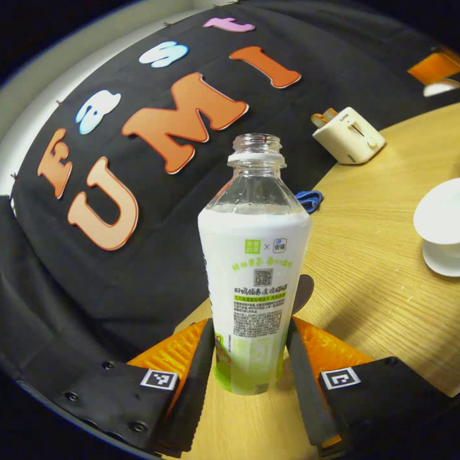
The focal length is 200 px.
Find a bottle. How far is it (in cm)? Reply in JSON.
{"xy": [254, 218], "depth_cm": 8.2}
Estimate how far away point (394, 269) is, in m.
0.188
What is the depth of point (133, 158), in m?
0.571
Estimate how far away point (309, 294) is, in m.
0.279
